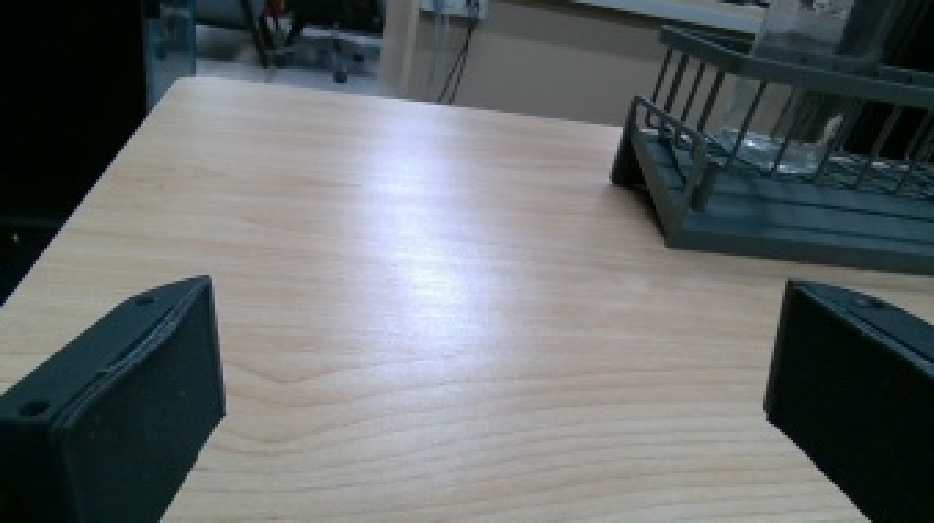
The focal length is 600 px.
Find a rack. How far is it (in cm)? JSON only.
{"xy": [883, 196], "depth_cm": 38.2}
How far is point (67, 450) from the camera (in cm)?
5.7
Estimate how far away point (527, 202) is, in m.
0.352
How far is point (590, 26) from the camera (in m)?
1.602
